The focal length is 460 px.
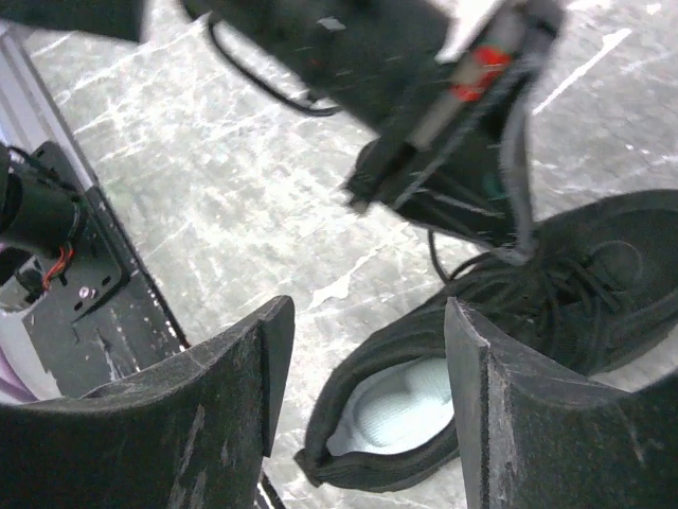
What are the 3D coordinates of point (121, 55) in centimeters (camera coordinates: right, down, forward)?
(-23.6, -21.7, 52.4)

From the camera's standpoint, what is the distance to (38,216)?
431 millimetres

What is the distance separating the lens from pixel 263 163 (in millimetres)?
421

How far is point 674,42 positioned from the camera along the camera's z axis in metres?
0.316

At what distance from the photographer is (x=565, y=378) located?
0.252 feet

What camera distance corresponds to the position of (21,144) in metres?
0.538

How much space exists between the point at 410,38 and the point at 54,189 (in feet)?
1.358

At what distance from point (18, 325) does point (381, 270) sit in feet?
1.194

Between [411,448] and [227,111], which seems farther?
[227,111]

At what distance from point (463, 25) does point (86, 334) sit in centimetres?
43.2

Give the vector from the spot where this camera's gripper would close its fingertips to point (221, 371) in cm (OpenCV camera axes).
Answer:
(-3.2, 0.4, -6.0)

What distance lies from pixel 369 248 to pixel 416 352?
0.452 feet

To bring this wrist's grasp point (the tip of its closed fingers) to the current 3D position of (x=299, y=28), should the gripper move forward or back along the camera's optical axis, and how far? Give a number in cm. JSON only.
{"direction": "forward", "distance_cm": 2.1}

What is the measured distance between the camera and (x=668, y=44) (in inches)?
12.50

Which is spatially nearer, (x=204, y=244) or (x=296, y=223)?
(x=296, y=223)

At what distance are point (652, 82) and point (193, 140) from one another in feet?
1.304

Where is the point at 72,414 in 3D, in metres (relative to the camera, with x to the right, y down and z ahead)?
(-0.026, 0.015, 0.047)

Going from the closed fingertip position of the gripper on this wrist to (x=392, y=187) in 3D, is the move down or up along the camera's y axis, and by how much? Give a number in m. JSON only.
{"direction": "up", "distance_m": 0.048}

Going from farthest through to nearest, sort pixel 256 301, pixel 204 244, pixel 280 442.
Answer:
pixel 204 244 > pixel 256 301 > pixel 280 442

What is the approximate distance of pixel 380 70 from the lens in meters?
0.169

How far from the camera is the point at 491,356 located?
0.089 m

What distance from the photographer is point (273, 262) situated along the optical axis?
39.3cm

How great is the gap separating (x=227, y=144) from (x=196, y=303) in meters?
0.149

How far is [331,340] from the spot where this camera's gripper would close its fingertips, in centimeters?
21.5

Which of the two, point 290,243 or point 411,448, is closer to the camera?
point 411,448

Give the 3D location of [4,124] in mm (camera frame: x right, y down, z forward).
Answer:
(-377, -147, 557)

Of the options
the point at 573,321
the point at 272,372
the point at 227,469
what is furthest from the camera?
the point at 573,321
